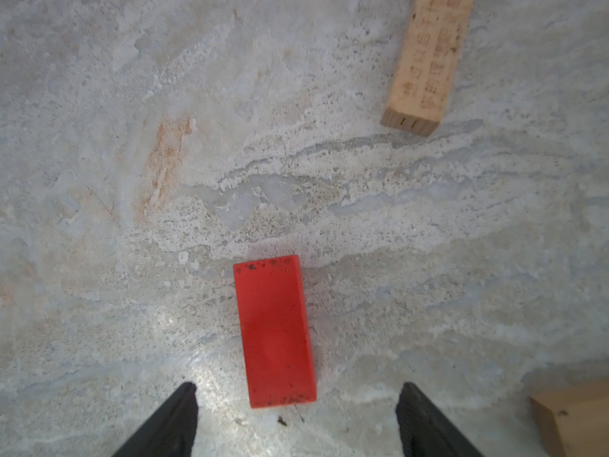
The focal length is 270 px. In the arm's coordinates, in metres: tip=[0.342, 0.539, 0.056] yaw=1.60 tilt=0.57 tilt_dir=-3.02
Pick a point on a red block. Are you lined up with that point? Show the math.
Red block: pixel (273, 329)
Where the gripper would land: (305, 373)
Gap right in the picture ~ -0.013 m
Gap up in the picture ~ 0.017 m
Picture right, in the arm's axes = (cos(yaw), sin(yaw)) = (cos(1.60), sin(1.60)) = (-0.029, 1.000)
Picture up, in the arm's axes = (-sin(yaw), cos(yaw)) = (-1.000, -0.029)
Move = gap right * picture right + gap up * picture up = -0.013 * (-0.029, 1.000) + 0.017 * (-1.000, -0.029) = (-0.017, -0.013) m
New position = tip + move = (0.342, 0.539) + (-0.017, -0.013) = (0.325, 0.526) m
Distance to move = sqrt((-0.017)**2 + (-0.013)**2) = 0.021 m
Lined up (within 0.02 m)? 0.021 >= 0.02, so no
